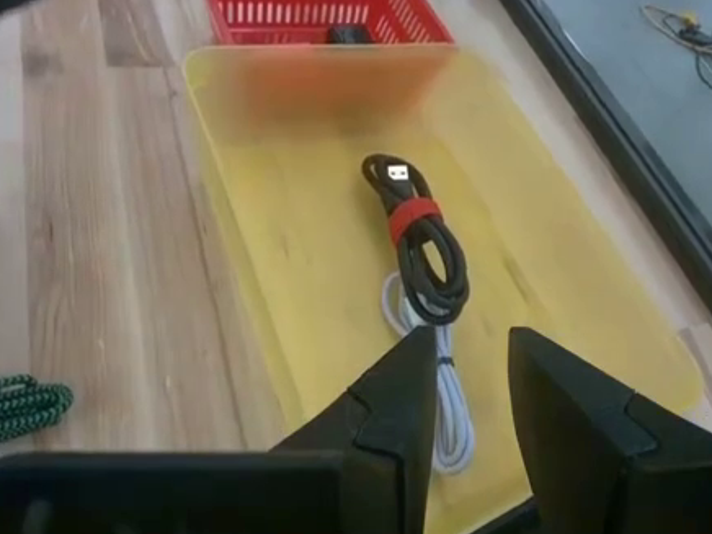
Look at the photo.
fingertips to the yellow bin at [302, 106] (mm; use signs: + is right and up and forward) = -87, 26, 248
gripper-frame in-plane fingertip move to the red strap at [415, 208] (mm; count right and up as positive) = -16, -22
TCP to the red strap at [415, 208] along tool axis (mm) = 186
